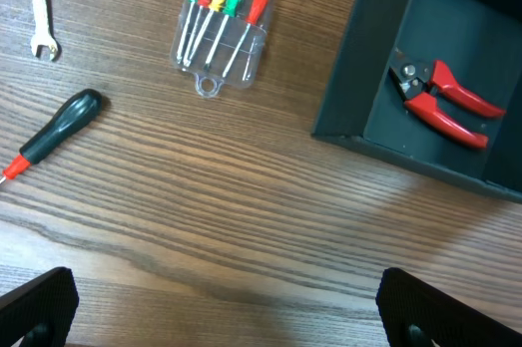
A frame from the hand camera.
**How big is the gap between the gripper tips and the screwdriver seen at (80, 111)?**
20.8 cm.

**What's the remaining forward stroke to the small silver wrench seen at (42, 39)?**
20.0 cm.

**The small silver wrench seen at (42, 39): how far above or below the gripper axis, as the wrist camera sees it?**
Up by 5.2 cm.

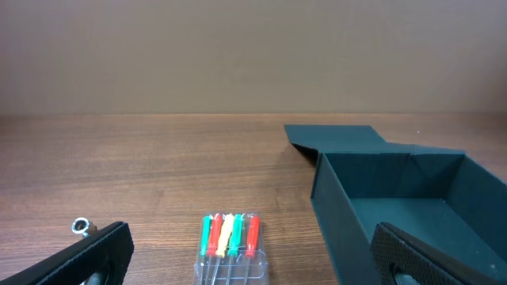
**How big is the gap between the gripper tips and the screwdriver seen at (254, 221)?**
22.4 cm.

